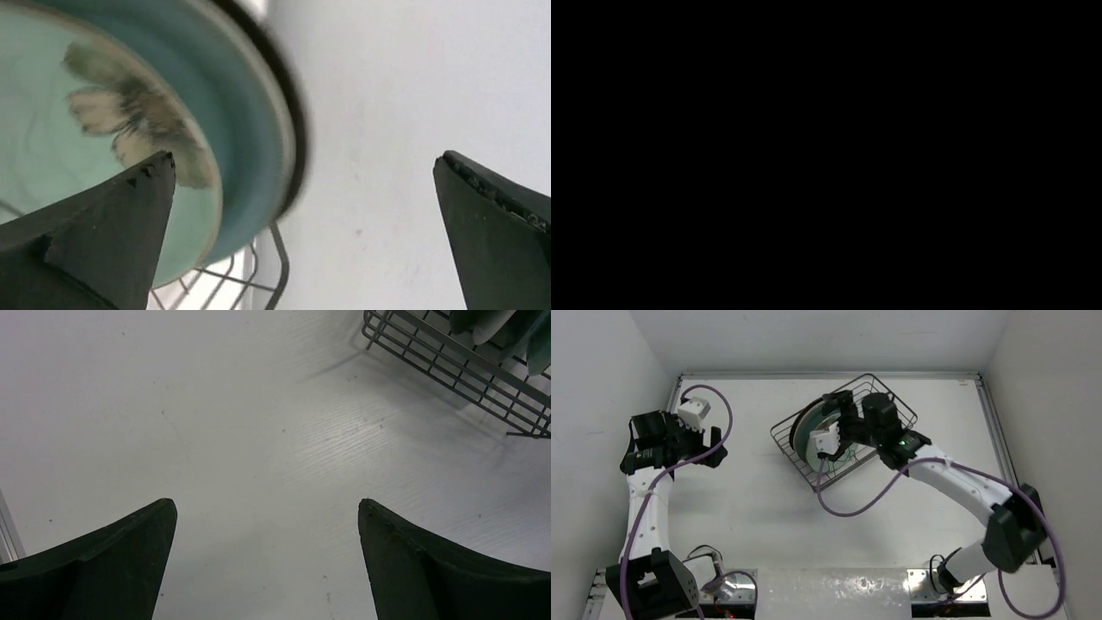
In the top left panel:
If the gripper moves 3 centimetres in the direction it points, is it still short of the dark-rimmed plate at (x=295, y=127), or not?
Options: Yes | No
Yes
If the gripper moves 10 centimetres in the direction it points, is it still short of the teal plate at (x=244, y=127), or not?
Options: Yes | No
No
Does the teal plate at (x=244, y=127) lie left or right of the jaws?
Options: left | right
left
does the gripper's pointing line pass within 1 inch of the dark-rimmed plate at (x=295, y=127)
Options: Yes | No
No
